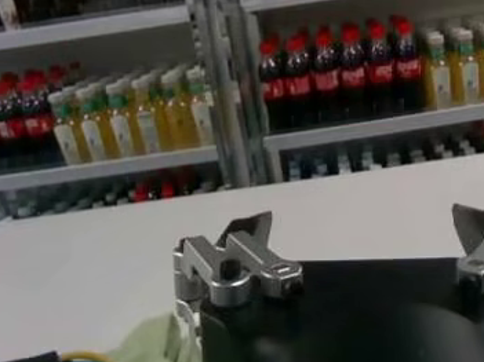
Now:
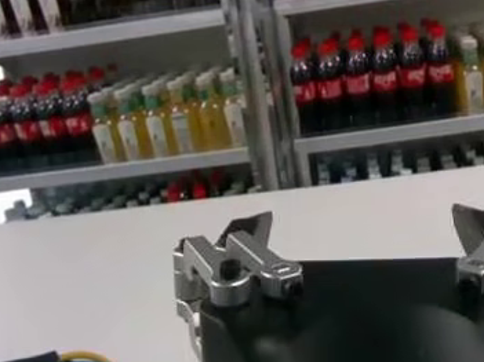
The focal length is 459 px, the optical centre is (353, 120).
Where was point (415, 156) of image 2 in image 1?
[386, 151]
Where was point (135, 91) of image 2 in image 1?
[99, 90]
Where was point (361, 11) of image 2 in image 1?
[329, 7]
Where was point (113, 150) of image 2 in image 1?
[77, 151]
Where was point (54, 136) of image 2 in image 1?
[13, 138]
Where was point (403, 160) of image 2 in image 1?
[373, 155]
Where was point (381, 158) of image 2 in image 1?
[351, 154]
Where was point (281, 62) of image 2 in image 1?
[250, 59]
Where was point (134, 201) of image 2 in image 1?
[100, 202]
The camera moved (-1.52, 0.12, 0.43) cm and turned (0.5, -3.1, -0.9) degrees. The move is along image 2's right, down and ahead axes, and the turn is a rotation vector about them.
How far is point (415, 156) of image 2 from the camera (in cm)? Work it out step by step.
In image 1: (386, 151)
Lens distortion: small
Without the rotation = (386, 151) rotated by (-0.5, 3.1, 0.9) degrees = (411, 156)
Disparity in x = 411 - 415 = -4 px, too small to triangulate
Depth by eye ≈ 136.3 cm
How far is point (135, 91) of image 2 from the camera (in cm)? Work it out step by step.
In image 1: (99, 90)
Lens distortion: small
Without the rotation = (99, 90) rotated by (-0.5, 3.1, 0.9) degrees = (131, 91)
Disparity in x = 131 - 135 = -4 px, too small to triangulate
Depth by eye ≈ 123.4 cm
